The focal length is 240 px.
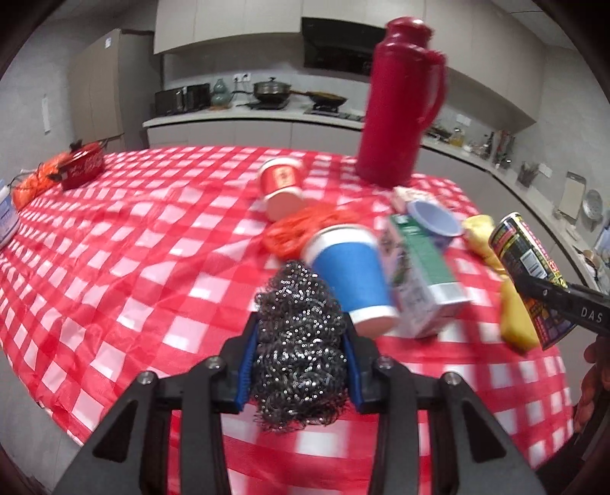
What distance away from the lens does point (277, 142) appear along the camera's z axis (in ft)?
5.06

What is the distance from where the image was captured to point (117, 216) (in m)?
0.29

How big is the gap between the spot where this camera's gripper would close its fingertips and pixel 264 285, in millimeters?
101

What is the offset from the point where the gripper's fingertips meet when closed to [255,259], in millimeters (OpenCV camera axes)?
(-47, -35, 122)

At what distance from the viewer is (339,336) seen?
0.321 feet

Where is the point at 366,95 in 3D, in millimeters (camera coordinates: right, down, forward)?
(610, -1458, 1624)

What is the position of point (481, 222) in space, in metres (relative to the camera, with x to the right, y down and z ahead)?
(0.302, -0.062, 0.293)

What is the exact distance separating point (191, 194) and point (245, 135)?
1453mm

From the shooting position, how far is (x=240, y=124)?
4.800ft

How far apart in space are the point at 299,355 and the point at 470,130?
2.62m

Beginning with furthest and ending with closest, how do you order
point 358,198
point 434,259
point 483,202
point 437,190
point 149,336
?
point 483,202
point 437,190
point 358,198
point 434,259
point 149,336

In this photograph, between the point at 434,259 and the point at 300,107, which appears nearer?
the point at 434,259

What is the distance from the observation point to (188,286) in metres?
0.21

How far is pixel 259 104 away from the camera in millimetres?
1543

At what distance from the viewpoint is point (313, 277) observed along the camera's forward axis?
0.398 feet

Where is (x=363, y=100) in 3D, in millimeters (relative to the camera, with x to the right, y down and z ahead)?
(587, -1422, 1663)

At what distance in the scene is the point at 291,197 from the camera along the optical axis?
0.910 feet

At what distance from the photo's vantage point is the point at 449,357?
17.5 cm

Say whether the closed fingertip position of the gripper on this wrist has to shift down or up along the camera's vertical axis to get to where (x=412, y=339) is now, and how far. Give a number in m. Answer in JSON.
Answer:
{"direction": "down", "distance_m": 0.040}

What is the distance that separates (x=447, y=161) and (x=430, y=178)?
1.30 m

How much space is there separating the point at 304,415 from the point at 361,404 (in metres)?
0.03

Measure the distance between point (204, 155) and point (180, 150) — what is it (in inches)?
4.66

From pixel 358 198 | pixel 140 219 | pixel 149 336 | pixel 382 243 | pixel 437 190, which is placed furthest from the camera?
pixel 437 190

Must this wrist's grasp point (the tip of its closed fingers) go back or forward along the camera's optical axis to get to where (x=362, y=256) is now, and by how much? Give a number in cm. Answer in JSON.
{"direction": "forward", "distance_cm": 5.0}

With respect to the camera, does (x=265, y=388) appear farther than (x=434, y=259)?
No

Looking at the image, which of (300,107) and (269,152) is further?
(300,107)

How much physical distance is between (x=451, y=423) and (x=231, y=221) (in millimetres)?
309
